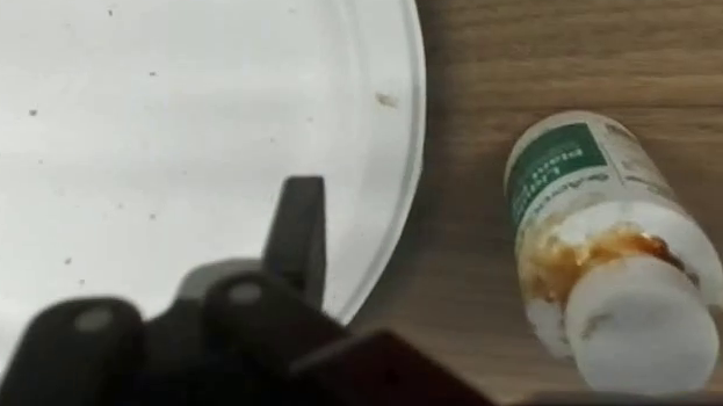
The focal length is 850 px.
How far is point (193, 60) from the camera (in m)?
0.250
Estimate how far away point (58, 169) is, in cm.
26.0
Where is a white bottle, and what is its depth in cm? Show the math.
Location: (615, 254)
Edge pixels: (519, 269), (707, 238)
Size in pixels = sqrt((707 - 519)^2 + (269 - 238)^2) = 191 px
Actual size: about 3.9 cm
Depth = focal length * actual size / size in pixels = 850 * 3.9 / 191 = 17.4 cm
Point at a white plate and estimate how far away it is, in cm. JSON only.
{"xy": [37, 13], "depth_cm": 24.9}
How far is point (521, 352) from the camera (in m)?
0.264
